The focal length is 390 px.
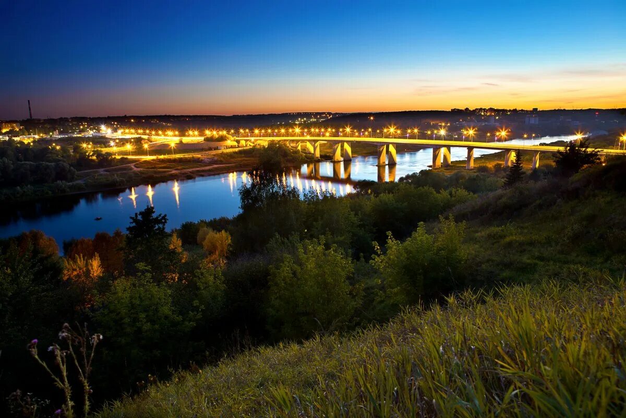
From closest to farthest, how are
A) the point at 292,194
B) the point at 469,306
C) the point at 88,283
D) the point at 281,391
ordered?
the point at 281,391 → the point at 469,306 → the point at 88,283 → the point at 292,194

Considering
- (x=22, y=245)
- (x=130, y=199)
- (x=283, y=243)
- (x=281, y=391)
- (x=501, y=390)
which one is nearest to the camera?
(x=501, y=390)

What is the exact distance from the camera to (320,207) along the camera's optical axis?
92.7ft

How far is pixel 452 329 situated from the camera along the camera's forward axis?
2889 mm

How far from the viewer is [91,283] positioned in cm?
1705

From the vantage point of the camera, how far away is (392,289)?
33.8 ft

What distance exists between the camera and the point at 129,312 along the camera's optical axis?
41.3 feet

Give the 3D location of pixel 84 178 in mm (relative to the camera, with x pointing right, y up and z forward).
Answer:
(-43840, 5812, 75562)

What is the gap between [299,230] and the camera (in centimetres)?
2594

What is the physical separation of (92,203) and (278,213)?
4745 centimetres

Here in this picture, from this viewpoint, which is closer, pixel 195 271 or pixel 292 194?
pixel 195 271

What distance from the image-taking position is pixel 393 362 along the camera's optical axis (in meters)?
2.63

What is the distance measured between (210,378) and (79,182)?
78727mm

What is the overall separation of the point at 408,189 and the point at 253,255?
13712mm

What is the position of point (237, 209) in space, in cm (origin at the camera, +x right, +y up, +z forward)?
(-1106, 0, 5772)

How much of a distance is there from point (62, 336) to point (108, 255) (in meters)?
40.2

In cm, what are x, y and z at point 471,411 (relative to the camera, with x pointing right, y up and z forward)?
(68, -87, 169)

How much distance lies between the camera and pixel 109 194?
67938 mm

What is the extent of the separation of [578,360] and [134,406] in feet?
17.6

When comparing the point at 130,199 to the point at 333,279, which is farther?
the point at 130,199

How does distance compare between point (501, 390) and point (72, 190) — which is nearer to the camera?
point (501, 390)

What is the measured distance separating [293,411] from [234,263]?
17.8m

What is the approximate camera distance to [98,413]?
606 cm
